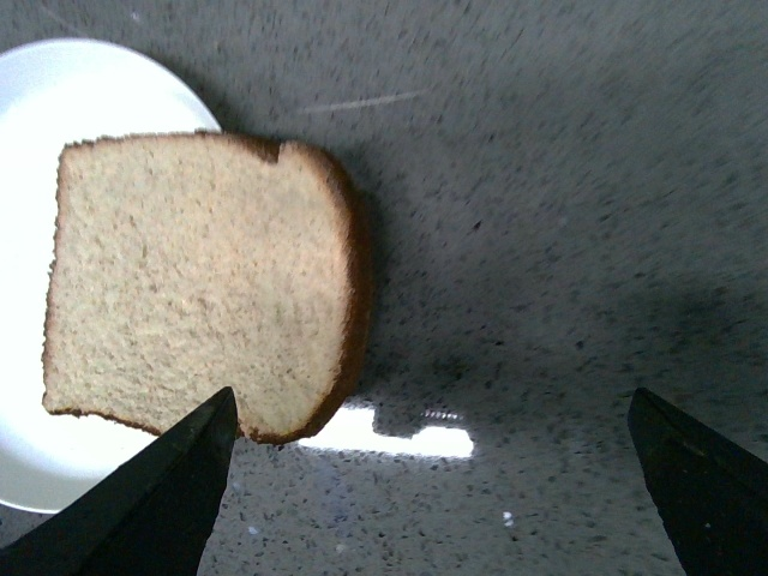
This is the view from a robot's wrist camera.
| the bread at <211, 267> side relative to gripper (left/right) | Left |
| end effector advance needed to reach the bread at <211, 267> | 0.06 meters |
